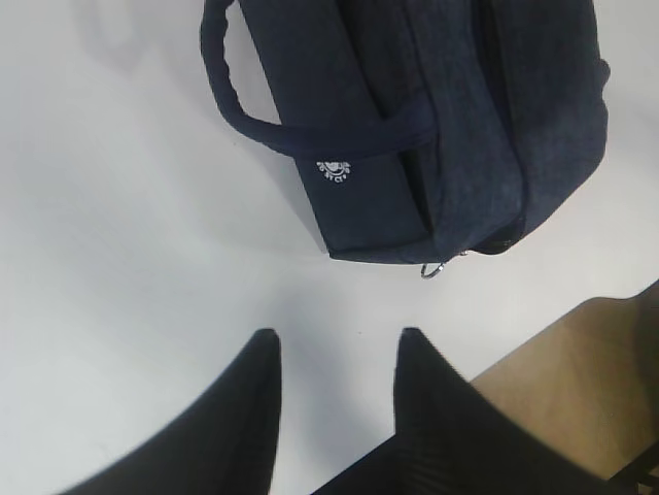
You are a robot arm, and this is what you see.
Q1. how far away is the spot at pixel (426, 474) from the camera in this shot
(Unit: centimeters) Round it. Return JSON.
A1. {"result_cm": 9}

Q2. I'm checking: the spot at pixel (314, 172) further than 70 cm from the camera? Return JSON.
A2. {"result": false}

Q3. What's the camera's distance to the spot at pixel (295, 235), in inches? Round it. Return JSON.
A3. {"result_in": 17}

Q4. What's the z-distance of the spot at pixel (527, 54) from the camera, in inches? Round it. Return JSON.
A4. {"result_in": 11}

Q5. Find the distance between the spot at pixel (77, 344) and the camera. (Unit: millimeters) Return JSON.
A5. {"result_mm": 375}

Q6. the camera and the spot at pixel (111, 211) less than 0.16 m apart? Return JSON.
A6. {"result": false}

